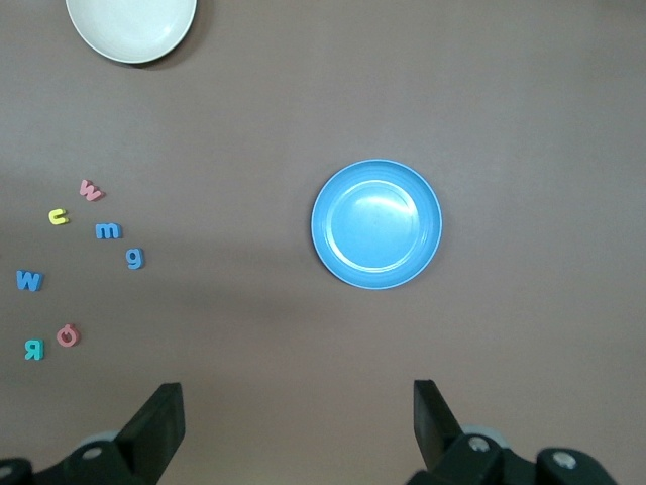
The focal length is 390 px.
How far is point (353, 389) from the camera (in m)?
0.643
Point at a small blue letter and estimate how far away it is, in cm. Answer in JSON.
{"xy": [133, 255], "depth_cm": 63.4}
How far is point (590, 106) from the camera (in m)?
0.588
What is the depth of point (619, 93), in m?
0.584
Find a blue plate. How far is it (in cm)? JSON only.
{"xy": [375, 214], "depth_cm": 60.9}
